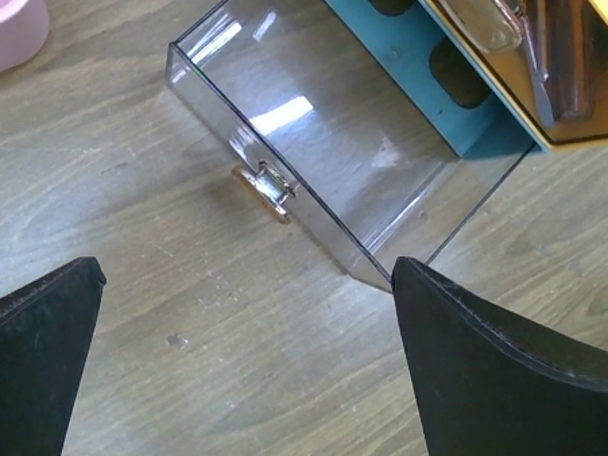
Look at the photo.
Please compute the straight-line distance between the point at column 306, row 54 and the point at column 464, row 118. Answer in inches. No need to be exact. Looks like 4 inches.
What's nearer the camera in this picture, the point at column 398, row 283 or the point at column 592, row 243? The point at column 398, row 283 is closer to the camera.
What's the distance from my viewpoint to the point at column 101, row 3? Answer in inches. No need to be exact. The depth is 11 inches.
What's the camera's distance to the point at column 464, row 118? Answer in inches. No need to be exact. Depth: 13 inches.
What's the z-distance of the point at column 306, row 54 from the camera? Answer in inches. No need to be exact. It's roughly 12 inches from the lens.
